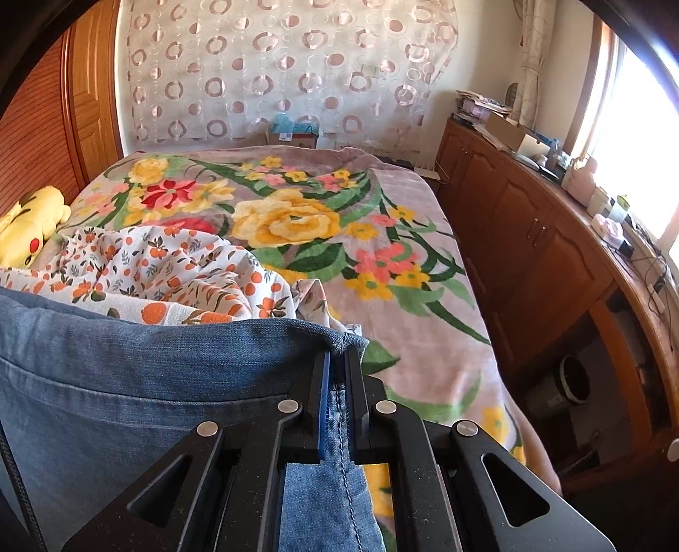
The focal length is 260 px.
<question>Is the bed @ 425,238 farther from the camera than the long wooden cabinet run @ 531,221, or is it the other way around?</question>
<answer>the long wooden cabinet run</answer>
<question>From this vantage point, how far off is point 509,145?</question>
<answer>approximately 36.6 inches</answer>
<question>Please tell me the depth of point 443,198 as seen from the camera.</question>
<answer>approximately 61.6 inches</answer>
<question>Is the separation between point 469,133 and the camera under 20 inches?</question>
<answer>no</answer>
